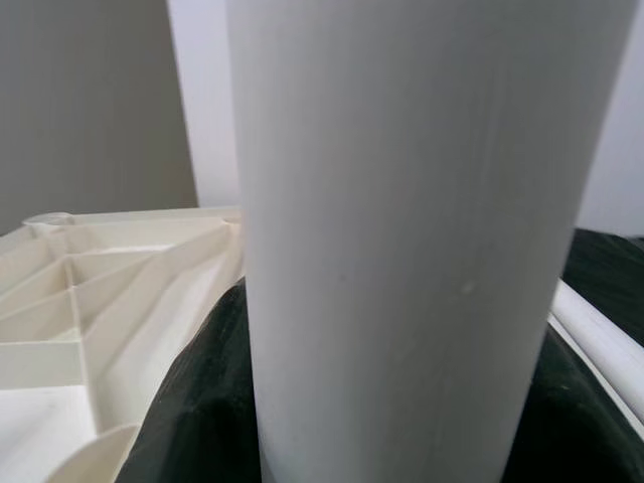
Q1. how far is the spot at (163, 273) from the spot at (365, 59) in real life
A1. 34.6 cm.

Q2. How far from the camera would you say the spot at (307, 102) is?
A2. 4.6 cm.

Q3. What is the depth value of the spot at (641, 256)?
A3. 41.0 cm.

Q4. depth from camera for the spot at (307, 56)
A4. 4.5 cm.

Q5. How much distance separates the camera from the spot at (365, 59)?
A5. 4.3 cm.

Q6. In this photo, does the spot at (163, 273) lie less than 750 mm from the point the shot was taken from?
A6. Yes.

